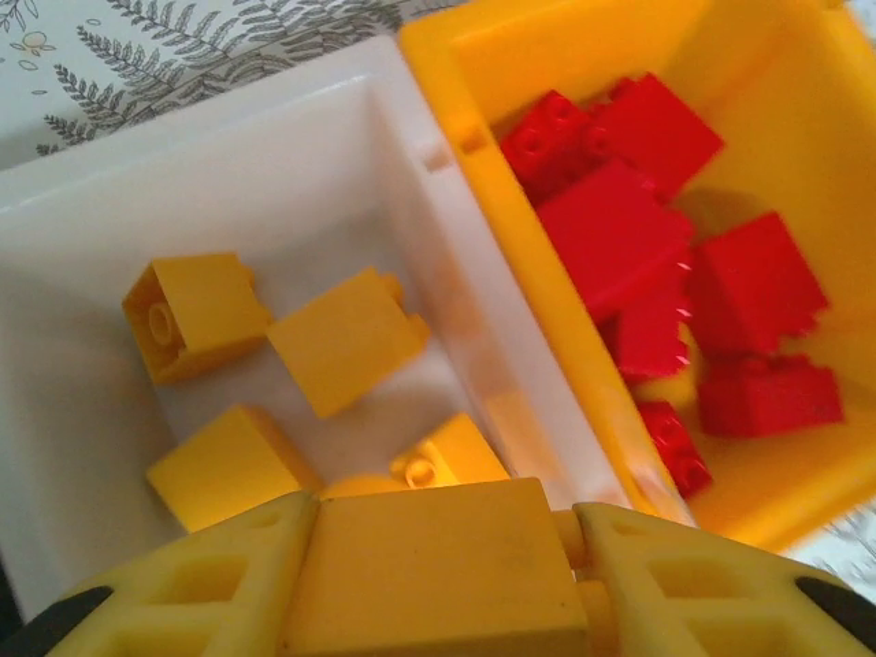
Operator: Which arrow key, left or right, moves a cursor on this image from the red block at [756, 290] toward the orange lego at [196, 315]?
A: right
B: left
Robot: B
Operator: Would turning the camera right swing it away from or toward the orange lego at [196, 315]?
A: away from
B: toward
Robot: A
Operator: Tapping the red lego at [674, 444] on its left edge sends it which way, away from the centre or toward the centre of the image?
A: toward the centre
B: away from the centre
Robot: B
